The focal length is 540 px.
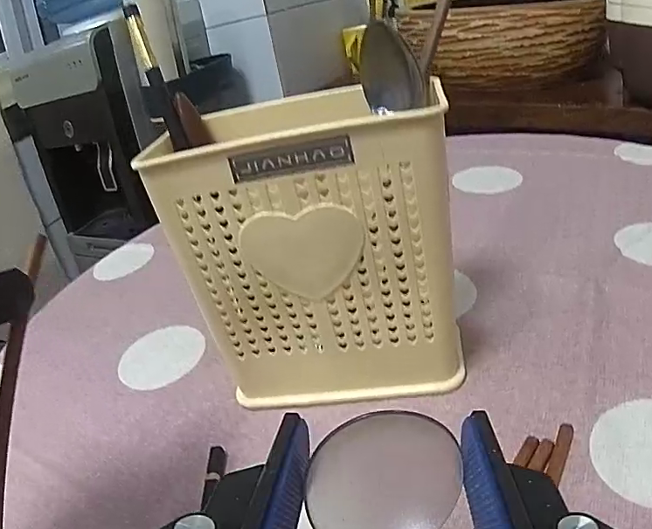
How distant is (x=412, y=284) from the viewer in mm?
249

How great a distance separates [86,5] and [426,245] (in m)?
0.934

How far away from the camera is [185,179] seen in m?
0.231

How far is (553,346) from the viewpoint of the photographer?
0.947 ft

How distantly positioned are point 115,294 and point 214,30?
730 millimetres

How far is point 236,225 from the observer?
0.790 ft

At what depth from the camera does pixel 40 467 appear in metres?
0.292

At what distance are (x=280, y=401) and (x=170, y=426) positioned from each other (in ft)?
0.236

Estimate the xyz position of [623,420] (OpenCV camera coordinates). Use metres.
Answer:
(0.147, 0.077, 0.230)

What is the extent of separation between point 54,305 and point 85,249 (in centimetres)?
68.7

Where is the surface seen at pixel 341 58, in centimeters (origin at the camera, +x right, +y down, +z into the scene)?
(2.7, -46.4, 115.3)

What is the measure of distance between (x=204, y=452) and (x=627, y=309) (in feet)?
0.883

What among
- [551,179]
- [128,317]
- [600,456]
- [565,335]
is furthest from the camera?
[551,179]

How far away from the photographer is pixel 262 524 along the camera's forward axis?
0.265 ft

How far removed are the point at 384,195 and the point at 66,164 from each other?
101.0cm

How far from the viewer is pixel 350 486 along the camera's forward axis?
0.121 metres

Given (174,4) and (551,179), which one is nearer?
(551,179)

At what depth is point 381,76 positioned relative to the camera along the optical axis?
0.820 feet

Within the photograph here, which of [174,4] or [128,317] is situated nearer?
[128,317]

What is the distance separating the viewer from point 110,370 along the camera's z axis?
36.8cm

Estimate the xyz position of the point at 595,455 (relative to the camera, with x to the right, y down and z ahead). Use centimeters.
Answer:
(12.5, 9.0, 21.8)

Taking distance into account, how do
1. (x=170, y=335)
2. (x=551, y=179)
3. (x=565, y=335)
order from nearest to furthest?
(x=565, y=335)
(x=170, y=335)
(x=551, y=179)

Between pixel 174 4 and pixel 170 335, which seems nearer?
pixel 170 335
